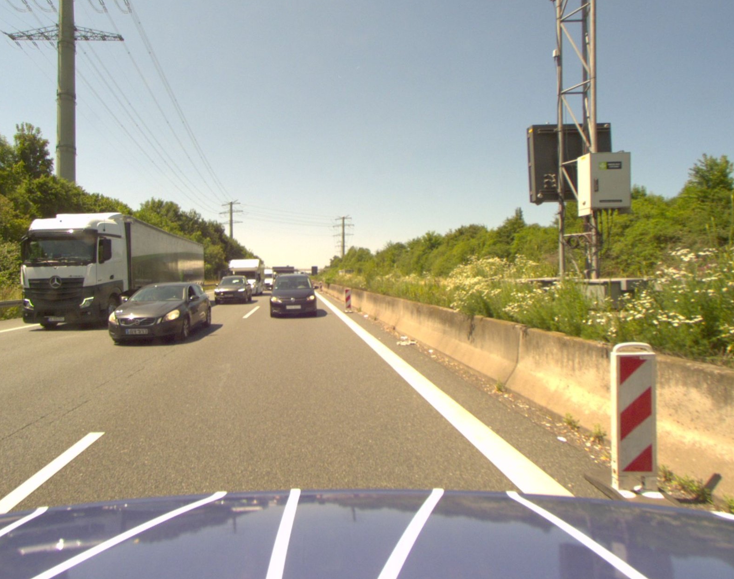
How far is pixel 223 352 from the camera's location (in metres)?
8.82

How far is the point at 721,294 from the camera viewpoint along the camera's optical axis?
3.97 meters

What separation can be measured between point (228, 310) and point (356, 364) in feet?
45.6

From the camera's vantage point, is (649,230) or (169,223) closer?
(649,230)

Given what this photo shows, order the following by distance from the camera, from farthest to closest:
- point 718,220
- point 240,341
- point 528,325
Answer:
point 718,220, point 240,341, point 528,325

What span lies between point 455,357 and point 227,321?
10177 millimetres

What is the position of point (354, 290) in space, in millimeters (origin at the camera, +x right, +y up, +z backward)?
(-869, -62, -20919)

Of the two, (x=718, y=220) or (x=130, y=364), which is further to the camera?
(x=718, y=220)

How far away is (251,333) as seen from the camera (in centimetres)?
1203

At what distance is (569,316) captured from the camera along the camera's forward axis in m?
4.80

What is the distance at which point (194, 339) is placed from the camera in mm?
10697

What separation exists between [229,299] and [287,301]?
9400 millimetres

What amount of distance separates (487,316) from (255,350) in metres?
5.18

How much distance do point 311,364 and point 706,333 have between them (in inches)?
212

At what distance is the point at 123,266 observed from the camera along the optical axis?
14.0 meters

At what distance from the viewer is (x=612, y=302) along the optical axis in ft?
16.6

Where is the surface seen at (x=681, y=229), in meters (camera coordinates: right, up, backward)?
(22.55, 4.46, -35.74)

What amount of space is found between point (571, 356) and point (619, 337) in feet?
1.91

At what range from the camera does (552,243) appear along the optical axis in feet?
164

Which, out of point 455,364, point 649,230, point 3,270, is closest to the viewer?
point 455,364

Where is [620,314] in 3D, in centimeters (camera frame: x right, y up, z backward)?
(251, -25, -486)

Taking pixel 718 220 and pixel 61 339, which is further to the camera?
pixel 718 220

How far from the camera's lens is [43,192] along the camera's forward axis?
3407 centimetres
